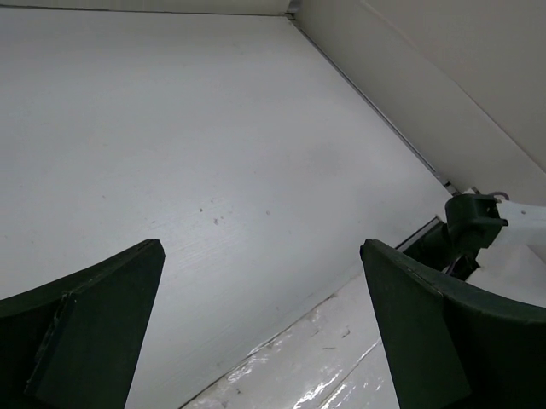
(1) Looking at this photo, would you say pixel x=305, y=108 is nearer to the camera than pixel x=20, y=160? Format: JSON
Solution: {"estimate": false}
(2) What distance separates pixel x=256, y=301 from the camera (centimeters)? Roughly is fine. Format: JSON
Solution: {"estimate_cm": 45}
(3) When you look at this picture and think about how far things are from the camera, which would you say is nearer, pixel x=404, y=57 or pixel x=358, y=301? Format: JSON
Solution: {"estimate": "pixel x=358, y=301"}
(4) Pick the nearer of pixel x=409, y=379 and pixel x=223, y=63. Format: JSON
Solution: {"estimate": "pixel x=409, y=379"}
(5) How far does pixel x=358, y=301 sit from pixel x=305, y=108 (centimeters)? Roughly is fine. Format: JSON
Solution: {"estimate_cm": 43}
